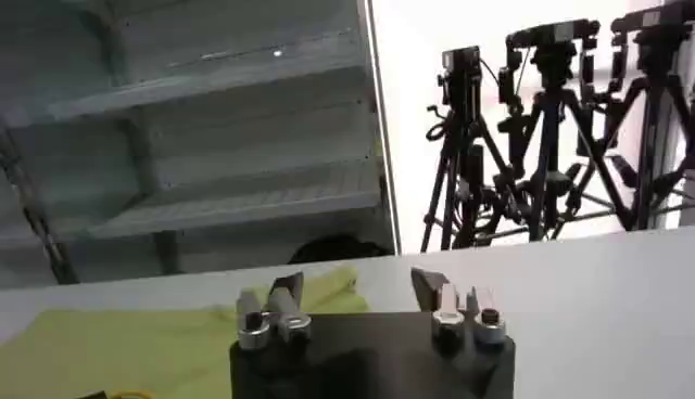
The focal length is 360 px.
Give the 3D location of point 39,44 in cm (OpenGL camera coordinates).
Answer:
(-89.6, 46.3, -102.3)

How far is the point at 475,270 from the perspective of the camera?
43.9 centimetres

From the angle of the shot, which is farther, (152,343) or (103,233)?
(103,233)

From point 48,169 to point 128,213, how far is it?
0.26 meters

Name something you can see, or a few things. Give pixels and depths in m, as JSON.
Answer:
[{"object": "shirt", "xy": [131, 348], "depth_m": 0.398}]

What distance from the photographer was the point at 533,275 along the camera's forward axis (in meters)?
0.41

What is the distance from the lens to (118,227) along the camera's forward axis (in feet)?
3.58

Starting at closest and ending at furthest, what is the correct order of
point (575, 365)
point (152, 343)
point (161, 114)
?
point (575, 365)
point (152, 343)
point (161, 114)

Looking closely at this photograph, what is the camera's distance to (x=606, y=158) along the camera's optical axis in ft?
4.01

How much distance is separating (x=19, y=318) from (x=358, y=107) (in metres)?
1.03

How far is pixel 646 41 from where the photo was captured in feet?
3.14

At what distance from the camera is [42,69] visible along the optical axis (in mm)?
1023

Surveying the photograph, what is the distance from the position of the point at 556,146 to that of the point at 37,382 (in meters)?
1.20

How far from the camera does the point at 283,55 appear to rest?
1.19 meters

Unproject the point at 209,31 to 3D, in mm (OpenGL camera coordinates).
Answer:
(-497, 608, -1244)

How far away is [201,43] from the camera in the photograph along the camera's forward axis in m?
1.26

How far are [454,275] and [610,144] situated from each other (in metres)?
1.06

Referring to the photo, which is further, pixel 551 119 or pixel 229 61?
pixel 229 61
